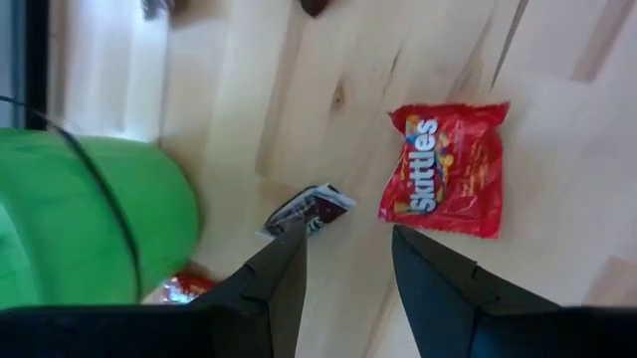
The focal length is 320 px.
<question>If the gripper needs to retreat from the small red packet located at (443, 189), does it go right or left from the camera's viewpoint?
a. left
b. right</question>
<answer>a</answer>
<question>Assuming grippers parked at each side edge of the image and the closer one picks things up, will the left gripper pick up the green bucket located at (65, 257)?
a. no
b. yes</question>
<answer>b</answer>
